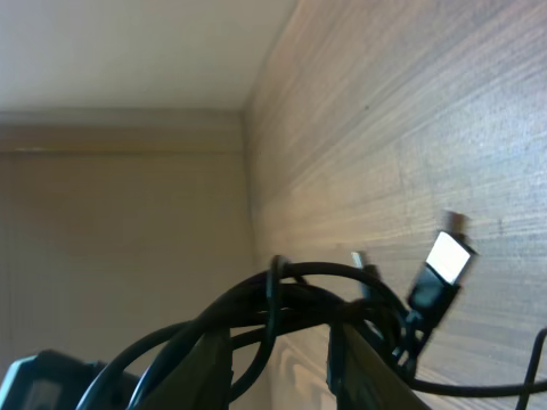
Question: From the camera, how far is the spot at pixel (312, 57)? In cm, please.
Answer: 53.7 centimetres

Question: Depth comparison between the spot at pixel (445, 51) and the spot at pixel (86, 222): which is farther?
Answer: the spot at pixel (86, 222)

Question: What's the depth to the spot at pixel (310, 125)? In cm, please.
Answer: 56.3 centimetres

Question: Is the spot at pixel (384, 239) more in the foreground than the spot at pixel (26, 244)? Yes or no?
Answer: yes

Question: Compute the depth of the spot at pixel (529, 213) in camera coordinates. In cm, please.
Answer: 23.7 centimetres

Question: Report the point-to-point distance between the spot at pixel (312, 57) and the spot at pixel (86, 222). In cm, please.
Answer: 64.8 centimetres

